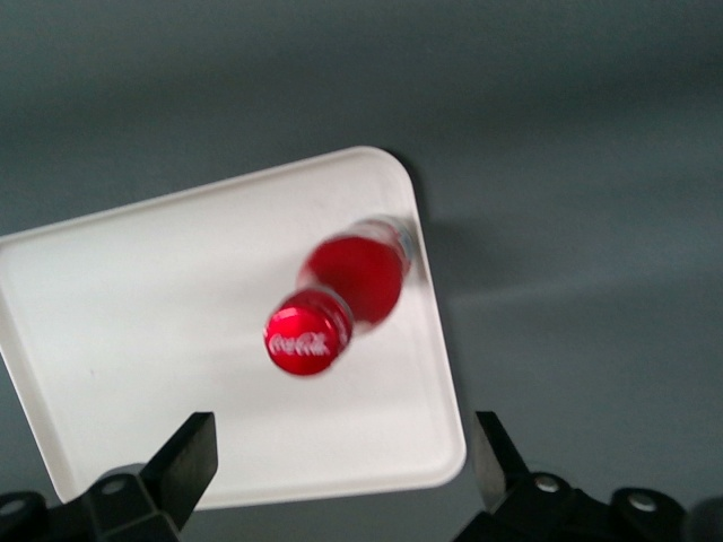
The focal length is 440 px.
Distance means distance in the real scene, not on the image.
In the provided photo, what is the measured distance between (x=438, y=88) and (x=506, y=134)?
5.5 cm

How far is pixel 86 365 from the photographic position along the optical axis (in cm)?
37.1

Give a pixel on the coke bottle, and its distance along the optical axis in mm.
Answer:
(339,299), 155 mm

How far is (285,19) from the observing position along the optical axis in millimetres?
291

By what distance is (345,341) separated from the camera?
0.15m

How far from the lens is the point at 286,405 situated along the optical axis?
0.35 m

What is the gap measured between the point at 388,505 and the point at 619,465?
184mm

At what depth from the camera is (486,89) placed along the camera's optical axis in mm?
285

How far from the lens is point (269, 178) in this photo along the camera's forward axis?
0.32m

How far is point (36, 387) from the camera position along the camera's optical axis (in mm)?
382

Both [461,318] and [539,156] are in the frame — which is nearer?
[539,156]

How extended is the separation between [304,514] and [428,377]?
0.17 m

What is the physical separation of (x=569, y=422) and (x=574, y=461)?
1.31 inches

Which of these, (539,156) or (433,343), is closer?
(539,156)

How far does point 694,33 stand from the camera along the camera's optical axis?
0.26 meters

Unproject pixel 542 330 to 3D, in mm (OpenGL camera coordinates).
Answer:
(127, -43, -314)

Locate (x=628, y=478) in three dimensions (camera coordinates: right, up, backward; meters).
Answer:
(0.200, -0.158, -0.330)

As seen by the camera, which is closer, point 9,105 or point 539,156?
point 539,156

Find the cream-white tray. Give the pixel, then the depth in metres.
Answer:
[147, 338], 0.357 metres
